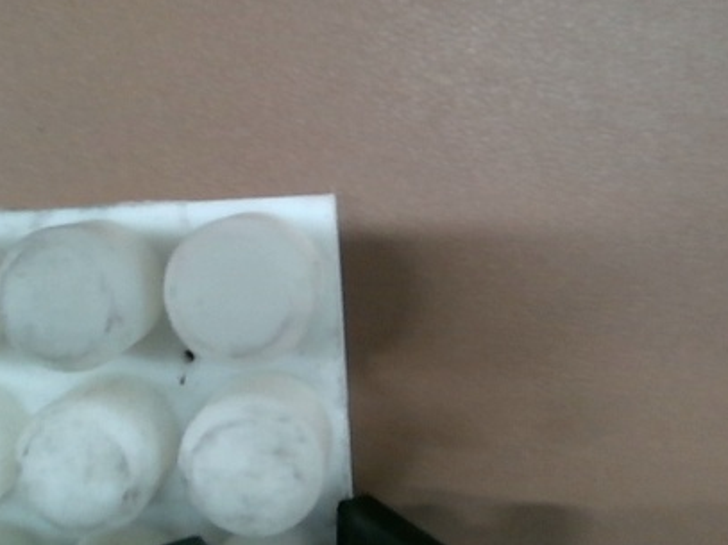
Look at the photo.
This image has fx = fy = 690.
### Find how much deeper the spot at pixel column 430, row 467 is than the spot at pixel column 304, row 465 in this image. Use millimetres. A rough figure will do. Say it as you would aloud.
Thirty-three millimetres

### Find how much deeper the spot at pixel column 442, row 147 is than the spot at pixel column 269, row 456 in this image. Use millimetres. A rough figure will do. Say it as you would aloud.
Twenty-five millimetres

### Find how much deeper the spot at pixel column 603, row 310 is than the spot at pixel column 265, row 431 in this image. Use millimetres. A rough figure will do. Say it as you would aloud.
Twenty-eight millimetres

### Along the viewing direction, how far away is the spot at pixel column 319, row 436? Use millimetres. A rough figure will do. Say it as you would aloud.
One hundred twenty millimetres

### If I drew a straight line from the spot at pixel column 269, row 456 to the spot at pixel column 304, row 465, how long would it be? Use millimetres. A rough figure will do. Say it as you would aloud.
Six millimetres

